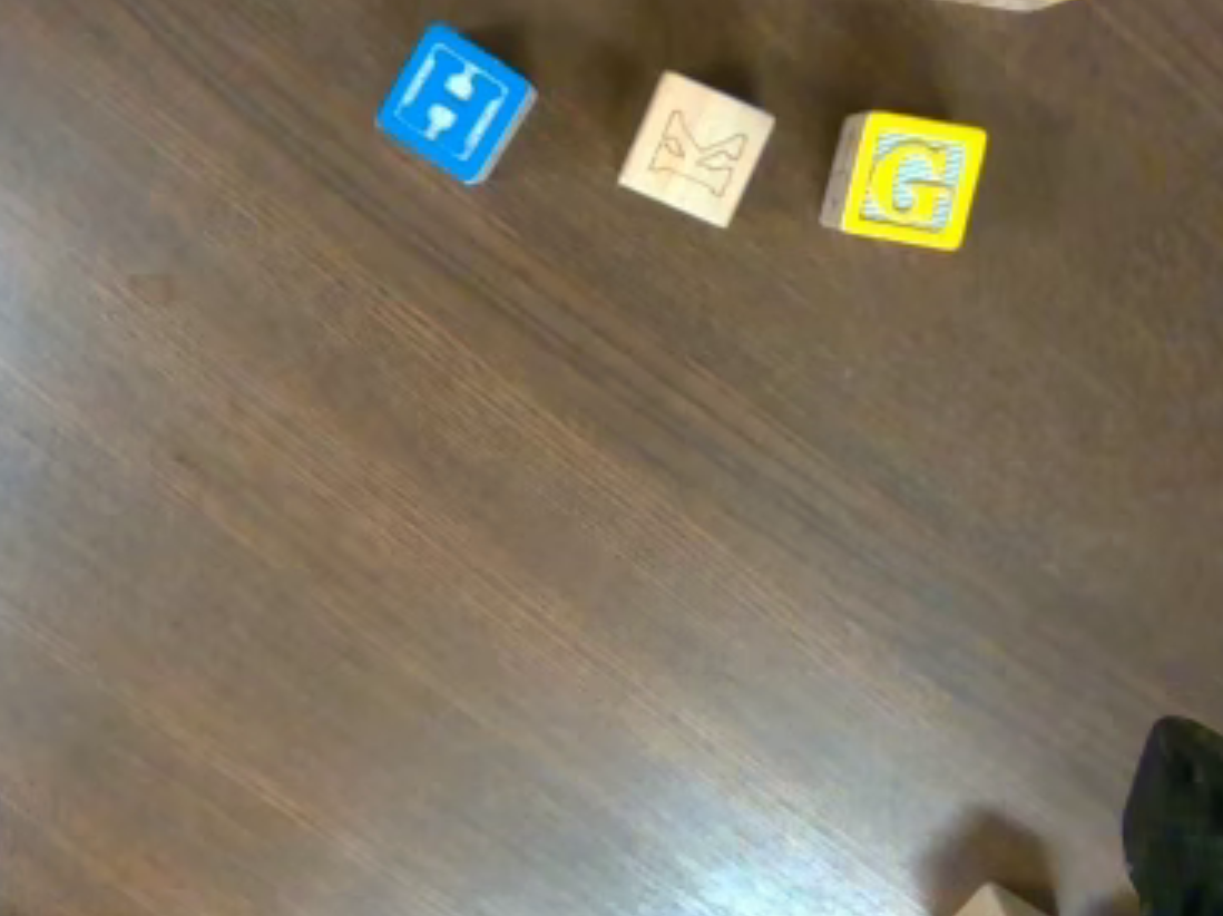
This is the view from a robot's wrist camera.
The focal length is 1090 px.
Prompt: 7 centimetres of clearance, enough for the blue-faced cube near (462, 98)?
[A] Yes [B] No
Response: A

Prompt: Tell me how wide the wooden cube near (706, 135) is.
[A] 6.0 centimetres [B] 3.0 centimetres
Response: B

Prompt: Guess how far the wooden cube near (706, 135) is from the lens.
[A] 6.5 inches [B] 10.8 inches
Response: B

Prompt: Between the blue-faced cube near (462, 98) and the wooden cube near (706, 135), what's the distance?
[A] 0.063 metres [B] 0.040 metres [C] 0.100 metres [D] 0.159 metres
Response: A

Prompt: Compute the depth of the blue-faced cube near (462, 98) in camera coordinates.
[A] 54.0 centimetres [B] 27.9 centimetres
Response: B

